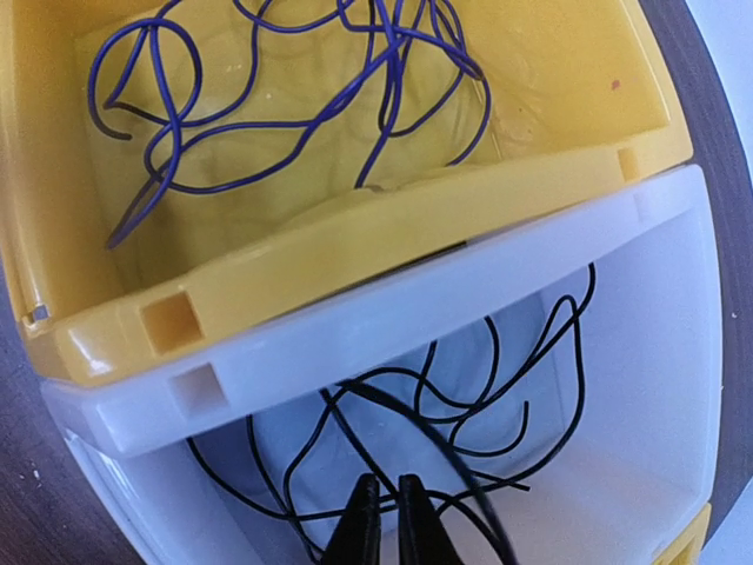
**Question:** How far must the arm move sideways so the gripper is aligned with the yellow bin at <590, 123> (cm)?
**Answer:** 5.8 centimeters to the right.

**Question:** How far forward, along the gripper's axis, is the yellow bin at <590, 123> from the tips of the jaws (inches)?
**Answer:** 1.8 inches.

